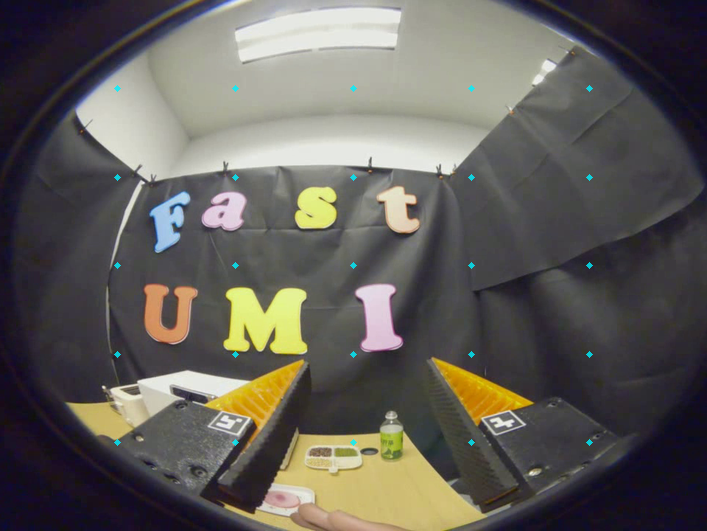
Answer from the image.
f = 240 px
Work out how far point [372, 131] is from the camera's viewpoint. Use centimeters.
~152 centimetres.
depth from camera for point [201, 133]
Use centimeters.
~167 centimetres.
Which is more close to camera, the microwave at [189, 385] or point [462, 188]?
The microwave at [189, 385].
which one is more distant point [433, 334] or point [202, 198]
Point [202, 198].
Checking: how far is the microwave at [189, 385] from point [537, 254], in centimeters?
~124 centimetres.
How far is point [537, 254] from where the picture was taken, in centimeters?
~61 centimetres.
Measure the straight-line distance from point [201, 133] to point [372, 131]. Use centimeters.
~176 centimetres.
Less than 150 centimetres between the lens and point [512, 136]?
Yes.
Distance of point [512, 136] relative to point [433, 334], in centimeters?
~101 centimetres.
